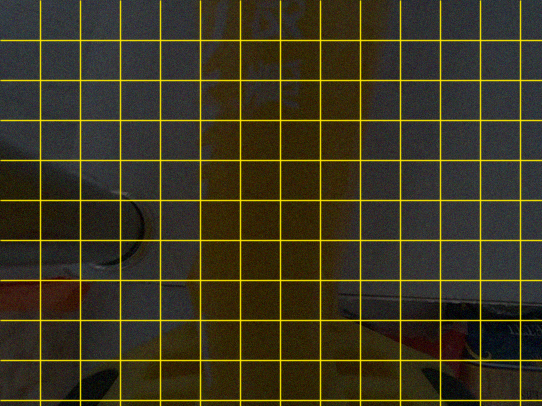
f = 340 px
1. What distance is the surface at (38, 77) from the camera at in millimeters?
I'd estimate 209 mm.
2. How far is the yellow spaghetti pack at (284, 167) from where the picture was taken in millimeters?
Approximately 55 mm.
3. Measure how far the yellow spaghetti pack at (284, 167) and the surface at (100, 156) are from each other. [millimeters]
105 mm
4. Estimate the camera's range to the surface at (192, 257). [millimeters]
125 mm.
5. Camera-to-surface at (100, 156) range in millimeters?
Maybe 133 mm.
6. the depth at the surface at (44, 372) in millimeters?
146 mm.
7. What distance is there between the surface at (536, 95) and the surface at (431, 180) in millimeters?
The distance is about 59 mm.
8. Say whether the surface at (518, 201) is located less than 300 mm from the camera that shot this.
Yes
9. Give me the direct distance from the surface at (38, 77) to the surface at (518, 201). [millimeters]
About 264 mm.
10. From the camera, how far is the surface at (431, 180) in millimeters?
Maybe 132 mm.
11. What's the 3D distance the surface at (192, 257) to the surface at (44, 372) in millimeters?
Just about 91 mm.
